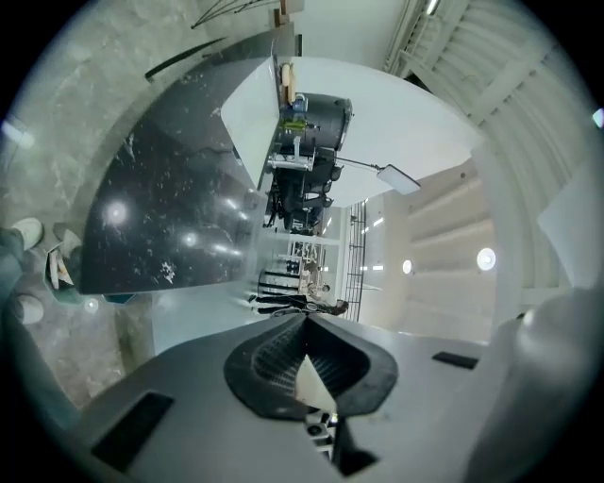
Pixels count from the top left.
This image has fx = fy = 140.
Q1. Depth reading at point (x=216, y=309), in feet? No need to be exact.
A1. 4 feet from the camera.

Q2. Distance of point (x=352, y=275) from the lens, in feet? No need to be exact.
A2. Approximately 23 feet.

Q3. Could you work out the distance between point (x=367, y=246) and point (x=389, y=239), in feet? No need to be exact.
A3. I get 4 feet.

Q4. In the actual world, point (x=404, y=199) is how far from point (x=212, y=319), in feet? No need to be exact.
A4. That's roughly 29 feet.

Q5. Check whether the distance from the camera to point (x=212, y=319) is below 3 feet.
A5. No

